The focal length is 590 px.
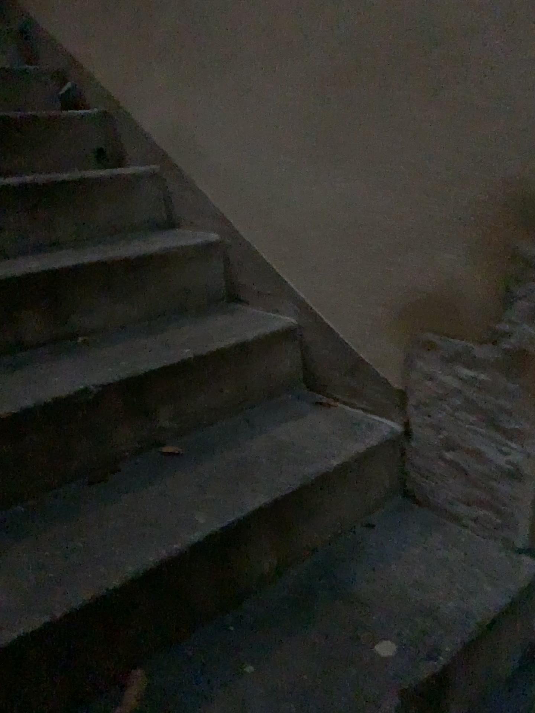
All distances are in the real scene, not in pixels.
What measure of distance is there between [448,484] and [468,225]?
53 cm

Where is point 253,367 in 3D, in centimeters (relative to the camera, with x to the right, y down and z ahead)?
(-3, 5, 141)

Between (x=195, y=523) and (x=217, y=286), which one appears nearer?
(x=195, y=523)

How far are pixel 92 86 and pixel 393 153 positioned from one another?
143cm

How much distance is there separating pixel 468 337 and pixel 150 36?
127 centimetres

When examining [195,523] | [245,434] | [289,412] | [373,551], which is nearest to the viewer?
[195,523]

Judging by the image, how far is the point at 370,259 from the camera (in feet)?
4.02

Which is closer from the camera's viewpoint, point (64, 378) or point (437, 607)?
point (437, 607)

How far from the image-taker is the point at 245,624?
3.28 ft

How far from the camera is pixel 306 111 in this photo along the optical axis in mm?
1268

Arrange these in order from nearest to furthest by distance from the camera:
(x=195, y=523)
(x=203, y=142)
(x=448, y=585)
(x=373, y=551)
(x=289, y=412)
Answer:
(x=195, y=523) < (x=448, y=585) < (x=373, y=551) < (x=289, y=412) < (x=203, y=142)

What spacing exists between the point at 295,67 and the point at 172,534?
3.22 ft

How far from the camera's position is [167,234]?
1.66m

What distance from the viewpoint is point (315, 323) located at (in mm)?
1409

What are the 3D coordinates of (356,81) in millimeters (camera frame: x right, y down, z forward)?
(175, -519, 1141)

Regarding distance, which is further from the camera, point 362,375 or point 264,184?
point 264,184

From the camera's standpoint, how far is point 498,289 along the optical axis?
1.03 meters

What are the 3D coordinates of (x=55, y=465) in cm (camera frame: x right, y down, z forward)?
(-40, 22, 112)

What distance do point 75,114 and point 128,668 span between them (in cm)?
170

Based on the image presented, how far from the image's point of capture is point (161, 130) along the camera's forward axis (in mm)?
1774

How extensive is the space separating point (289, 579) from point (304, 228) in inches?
29.8

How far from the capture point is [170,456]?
1.22m

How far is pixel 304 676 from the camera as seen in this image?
2.96ft
